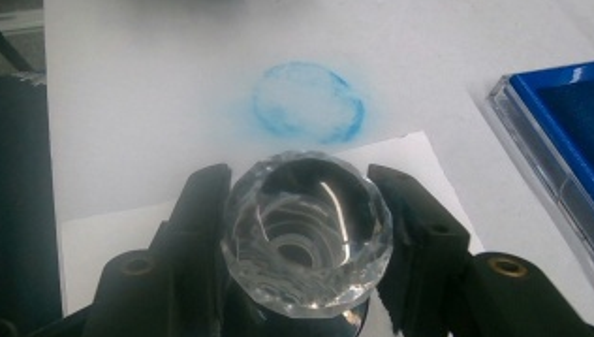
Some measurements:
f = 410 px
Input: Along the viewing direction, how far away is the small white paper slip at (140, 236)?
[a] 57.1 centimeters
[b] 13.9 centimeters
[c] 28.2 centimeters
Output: [b]
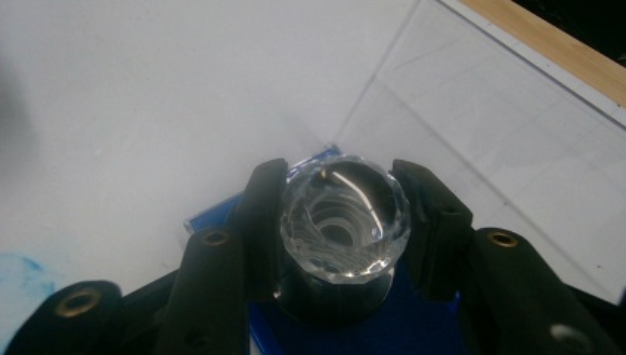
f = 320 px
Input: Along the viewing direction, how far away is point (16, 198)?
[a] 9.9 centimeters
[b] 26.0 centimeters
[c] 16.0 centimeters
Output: [c]
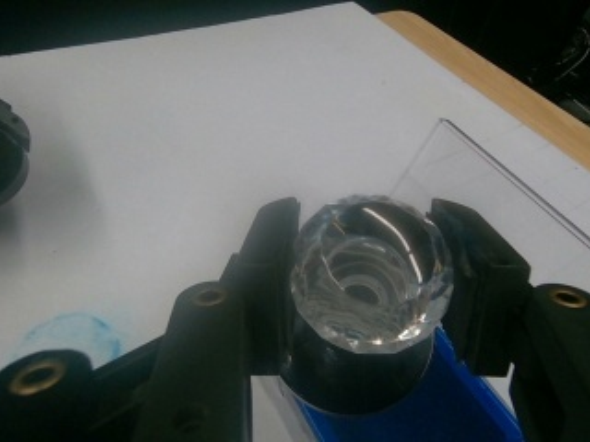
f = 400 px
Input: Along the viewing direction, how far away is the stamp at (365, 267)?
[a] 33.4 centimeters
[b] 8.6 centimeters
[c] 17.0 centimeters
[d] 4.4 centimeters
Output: [b]
